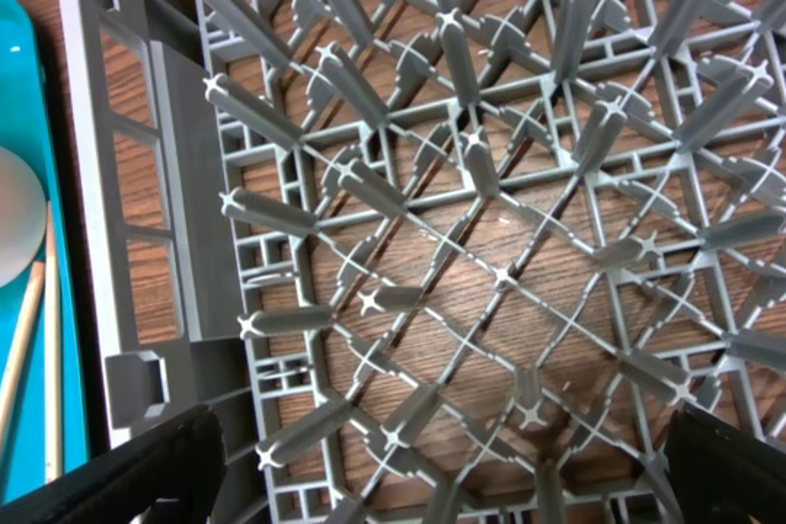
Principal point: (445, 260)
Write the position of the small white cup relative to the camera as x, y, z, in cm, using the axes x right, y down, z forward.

(-26.2, -3.8, 28.5)

